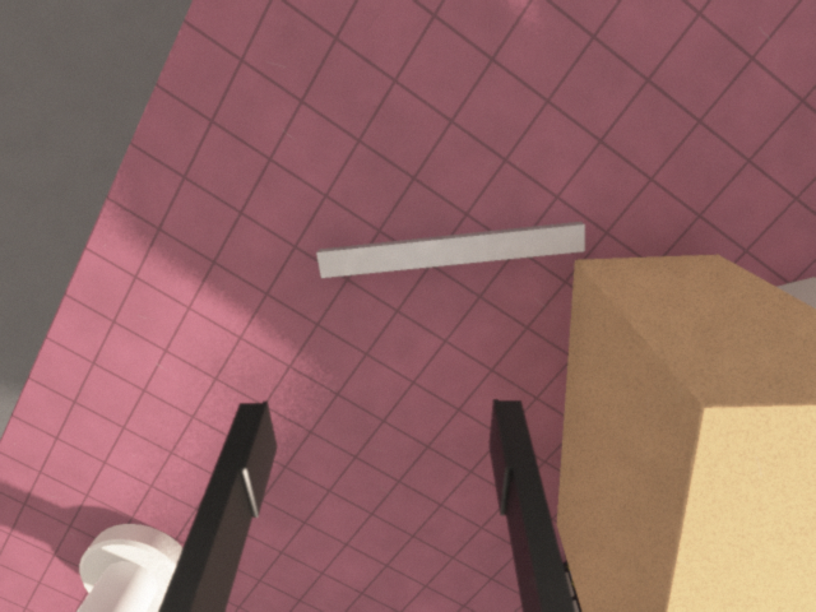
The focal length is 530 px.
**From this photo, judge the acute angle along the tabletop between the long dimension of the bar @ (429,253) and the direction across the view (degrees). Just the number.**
7

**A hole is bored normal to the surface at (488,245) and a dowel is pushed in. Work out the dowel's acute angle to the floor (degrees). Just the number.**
90

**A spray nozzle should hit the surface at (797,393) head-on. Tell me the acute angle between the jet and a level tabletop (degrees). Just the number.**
0

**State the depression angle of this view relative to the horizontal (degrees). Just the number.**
68

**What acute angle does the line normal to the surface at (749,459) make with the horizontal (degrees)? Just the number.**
90

